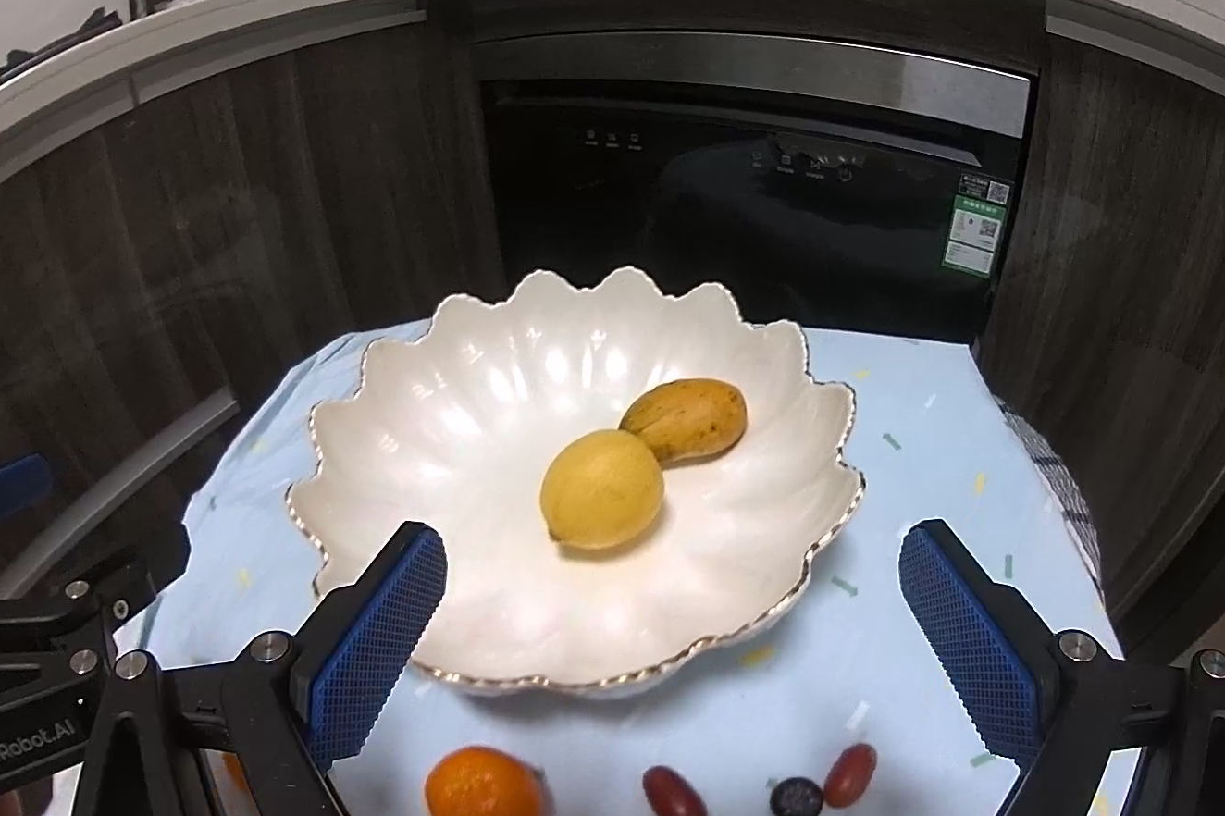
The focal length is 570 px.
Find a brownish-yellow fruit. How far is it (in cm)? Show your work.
Position in the image: (685, 420)
Edges: (677, 380), (691, 463)
Apparent size = √((691 - 677)² + (463 - 380)²) = 84 px
True size ≈ 4.7 cm
Distance = focal length · true size / apparent size = 570 · 4.7 / 84 = 31.9 cm
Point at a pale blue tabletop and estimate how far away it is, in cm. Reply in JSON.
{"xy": [923, 427], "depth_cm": 34.7}
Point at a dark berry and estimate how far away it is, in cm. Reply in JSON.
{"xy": [796, 802], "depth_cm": 16.6}
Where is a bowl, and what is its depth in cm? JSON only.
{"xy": [442, 427], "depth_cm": 33.5}
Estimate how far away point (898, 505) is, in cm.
30.0
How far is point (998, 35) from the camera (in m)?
0.33
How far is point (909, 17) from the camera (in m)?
0.36
